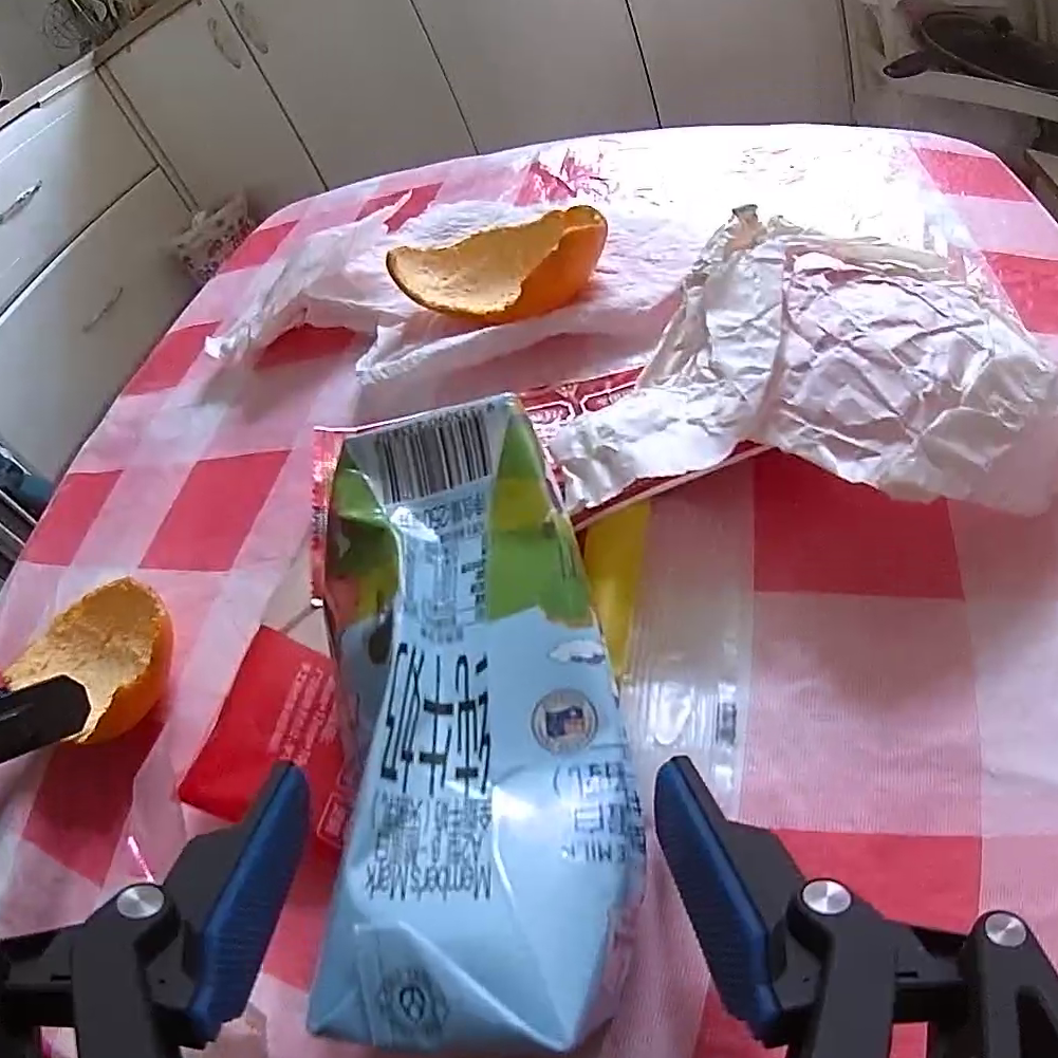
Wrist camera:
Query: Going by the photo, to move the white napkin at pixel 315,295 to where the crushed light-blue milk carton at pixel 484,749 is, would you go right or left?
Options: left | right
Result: right
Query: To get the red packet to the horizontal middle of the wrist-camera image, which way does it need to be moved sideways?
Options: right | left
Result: right
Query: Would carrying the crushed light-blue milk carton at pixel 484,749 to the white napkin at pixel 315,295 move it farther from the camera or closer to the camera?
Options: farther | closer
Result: farther
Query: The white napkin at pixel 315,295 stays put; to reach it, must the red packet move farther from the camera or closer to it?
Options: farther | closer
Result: farther
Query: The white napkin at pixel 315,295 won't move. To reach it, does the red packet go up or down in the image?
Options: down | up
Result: up
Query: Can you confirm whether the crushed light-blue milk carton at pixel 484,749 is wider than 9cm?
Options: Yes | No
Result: No
